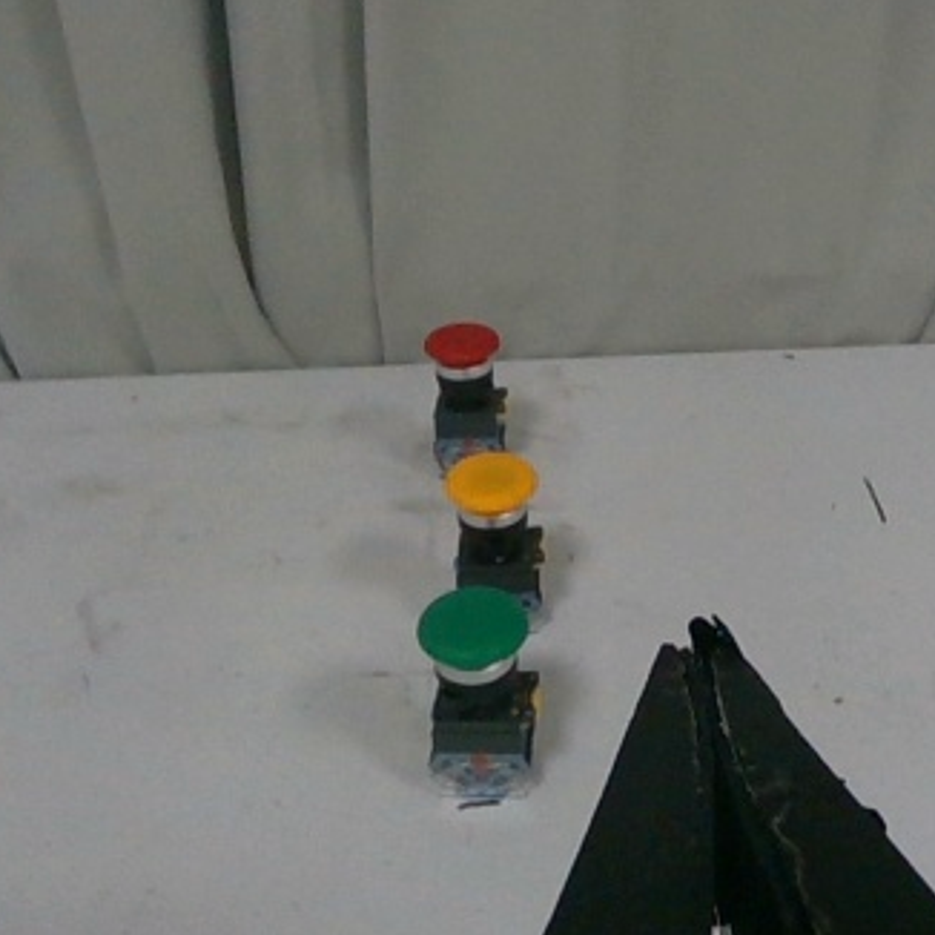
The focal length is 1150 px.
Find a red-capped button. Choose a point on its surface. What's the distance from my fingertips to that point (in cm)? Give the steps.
Where the fingertips would meet: pixel (647, 666), depth ≈ 10.0 cm
Red-capped button: pixel (463, 345), depth ≈ 56.7 cm
Forward = object depth - fingertip depth = 56.7 - 10.0 = 46.7 cm
Right of the fingertips ≈ -5.5 cm
Down from the fingertips ≈ -5.4 cm
Straight-line distance = √(forward² + right² + down²) = √(46.7² + (-5.5)² + (-5.4)²) = 47.3 cm
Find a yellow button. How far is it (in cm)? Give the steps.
Pixel: (489, 483)
Opposite edges: (449, 492), (534, 475)
Span in the image = √((534 - 449)² + (492 - 475)²) = 87 px
True span ≈ 3.5 cm
Distance from the camera = focal length × true span / span in the image = 1150 × 3.5 / 87 = 46.3 cm
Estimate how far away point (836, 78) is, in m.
0.595
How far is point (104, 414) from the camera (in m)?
0.664
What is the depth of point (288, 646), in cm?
49.2
